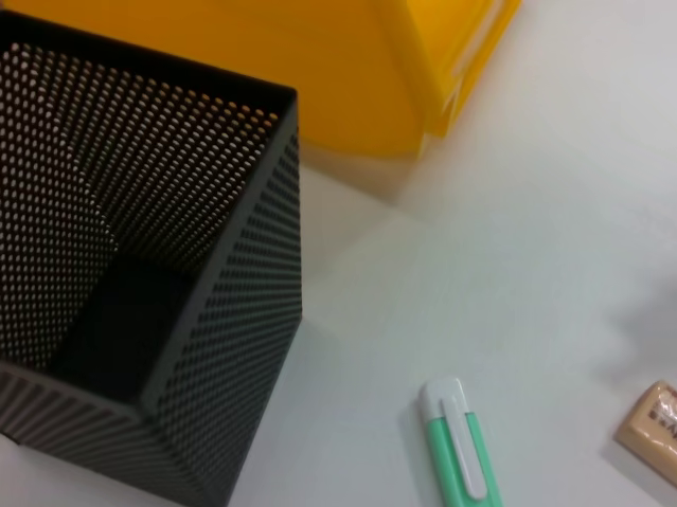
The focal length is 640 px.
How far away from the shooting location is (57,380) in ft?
0.341

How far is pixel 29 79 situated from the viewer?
157 mm

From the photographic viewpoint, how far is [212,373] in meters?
0.136

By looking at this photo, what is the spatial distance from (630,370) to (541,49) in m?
0.161

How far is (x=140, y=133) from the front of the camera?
0.166m

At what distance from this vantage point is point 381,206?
0.844 ft

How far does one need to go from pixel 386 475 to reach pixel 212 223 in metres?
0.095

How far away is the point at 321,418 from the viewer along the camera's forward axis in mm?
211

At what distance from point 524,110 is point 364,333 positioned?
0.131 meters

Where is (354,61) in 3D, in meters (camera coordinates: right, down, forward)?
(0.005, -0.063, 0.214)

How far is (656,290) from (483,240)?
64mm

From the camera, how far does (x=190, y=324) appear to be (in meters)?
0.114

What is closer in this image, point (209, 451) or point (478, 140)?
point (209, 451)

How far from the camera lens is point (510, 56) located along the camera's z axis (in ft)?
1.001

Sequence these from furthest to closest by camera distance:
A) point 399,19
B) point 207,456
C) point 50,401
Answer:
point 399,19, point 207,456, point 50,401

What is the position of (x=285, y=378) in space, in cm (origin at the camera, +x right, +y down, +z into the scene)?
(-1.8, 4.2, 21.8)

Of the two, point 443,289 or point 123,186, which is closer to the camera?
point 123,186
